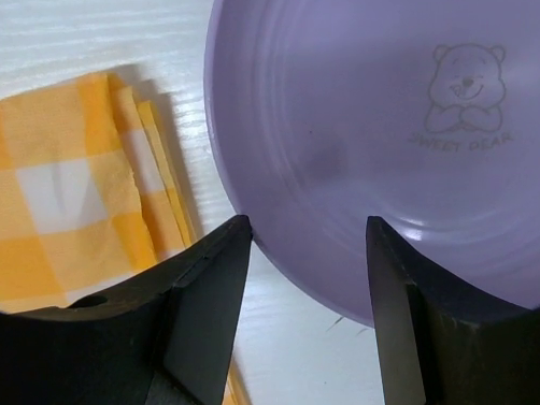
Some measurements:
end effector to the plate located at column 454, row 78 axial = 5.2 cm
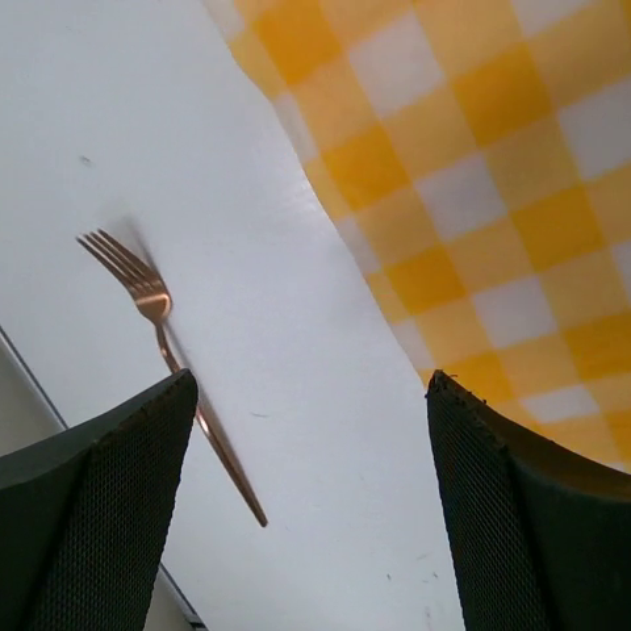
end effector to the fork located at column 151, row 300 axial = 11.1 cm
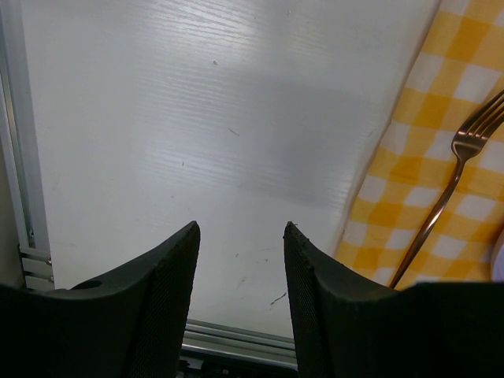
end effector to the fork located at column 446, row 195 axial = 9.1 cm
